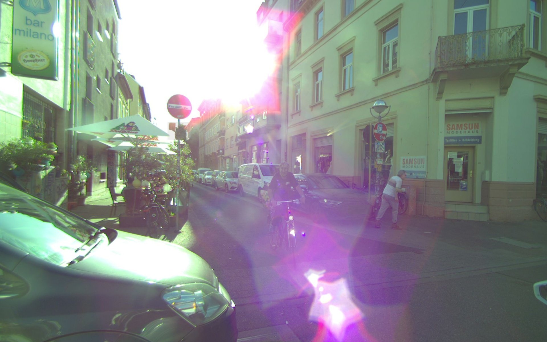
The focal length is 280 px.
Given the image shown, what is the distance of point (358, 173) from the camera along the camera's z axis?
44.6 feet

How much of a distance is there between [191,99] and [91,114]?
1042 cm

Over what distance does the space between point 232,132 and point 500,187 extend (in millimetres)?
30937

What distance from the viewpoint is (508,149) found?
30.0 feet

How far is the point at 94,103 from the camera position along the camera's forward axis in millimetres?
14708

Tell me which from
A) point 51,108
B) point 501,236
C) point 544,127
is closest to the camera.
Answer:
point 501,236

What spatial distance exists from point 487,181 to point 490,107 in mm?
2338

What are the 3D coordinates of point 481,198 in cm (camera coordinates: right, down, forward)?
(707, 85, 966)

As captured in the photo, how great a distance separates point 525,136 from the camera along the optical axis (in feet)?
31.1

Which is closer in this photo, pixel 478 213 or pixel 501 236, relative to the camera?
pixel 501 236

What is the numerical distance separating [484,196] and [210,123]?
159ft

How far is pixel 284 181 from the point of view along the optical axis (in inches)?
204

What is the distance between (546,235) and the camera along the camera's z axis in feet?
24.4

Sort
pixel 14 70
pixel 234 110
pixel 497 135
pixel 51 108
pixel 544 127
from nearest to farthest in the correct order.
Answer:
pixel 14 70
pixel 497 135
pixel 51 108
pixel 544 127
pixel 234 110

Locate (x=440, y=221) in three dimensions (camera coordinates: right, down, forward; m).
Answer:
(5.06, 1.42, 8.63)

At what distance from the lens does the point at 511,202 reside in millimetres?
9183

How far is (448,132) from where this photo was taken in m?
10.3

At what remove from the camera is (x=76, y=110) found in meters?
11.7

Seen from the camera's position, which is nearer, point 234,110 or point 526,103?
point 526,103

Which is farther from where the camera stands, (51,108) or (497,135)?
(51,108)

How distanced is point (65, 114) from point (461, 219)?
1393cm

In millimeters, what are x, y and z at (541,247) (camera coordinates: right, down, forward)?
(6054, 1629, 6395)

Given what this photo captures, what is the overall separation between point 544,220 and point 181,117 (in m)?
11.5
